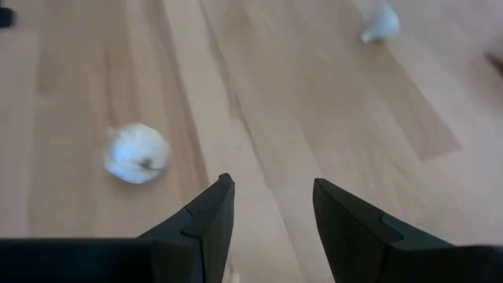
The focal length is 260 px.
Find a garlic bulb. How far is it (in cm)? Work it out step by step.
Position in the image: (138, 148)
Edges: (127, 181), (145, 126)
Apparent span = sqrt((145 - 127)^2 + (181 - 126)^2) = 58 px
True span ≈ 4.3 cm
Depth = focal length * true span / apparent span = 260 * 4.3 / 58 = 19.3 cm
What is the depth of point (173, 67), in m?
0.269
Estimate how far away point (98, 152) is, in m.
0.222
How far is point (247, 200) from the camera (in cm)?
20.8
